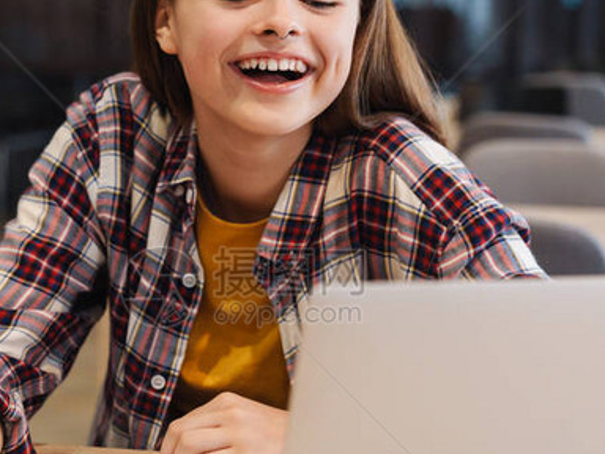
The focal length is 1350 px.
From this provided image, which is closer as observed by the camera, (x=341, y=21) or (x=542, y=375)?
(x=542, y=375)

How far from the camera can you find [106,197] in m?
1.56

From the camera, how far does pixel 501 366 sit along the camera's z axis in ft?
2.63

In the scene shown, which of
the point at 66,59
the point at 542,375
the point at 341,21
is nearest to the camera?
the point at 542,375

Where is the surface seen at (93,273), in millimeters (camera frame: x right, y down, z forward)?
(-243, 54, 1558)

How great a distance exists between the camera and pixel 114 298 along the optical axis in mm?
1589

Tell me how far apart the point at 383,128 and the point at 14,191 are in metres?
6.22

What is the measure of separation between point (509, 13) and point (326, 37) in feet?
24.7

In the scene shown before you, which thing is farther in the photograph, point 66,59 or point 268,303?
point 66,59

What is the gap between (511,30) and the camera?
884 cm

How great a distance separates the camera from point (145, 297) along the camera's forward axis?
156cm

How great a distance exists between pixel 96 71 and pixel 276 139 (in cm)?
672

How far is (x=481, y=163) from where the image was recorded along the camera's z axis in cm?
294

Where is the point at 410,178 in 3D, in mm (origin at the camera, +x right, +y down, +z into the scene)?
(116, -51, 1463)

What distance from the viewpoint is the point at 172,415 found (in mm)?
1573

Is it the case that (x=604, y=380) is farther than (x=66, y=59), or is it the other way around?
(x=66, y=59)

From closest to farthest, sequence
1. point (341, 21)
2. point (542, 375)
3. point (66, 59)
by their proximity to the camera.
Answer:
1. point (542, 375)
2. point (341, 21)
3. point (66, 59)

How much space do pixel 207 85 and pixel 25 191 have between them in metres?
0.27

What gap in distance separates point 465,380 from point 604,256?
46.9 inches

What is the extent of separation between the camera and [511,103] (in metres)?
6.48

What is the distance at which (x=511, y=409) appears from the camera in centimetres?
82

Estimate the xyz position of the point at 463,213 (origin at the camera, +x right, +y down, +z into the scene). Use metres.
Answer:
(0.17, -0.01, 1.41)

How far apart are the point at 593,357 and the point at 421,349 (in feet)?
0.35
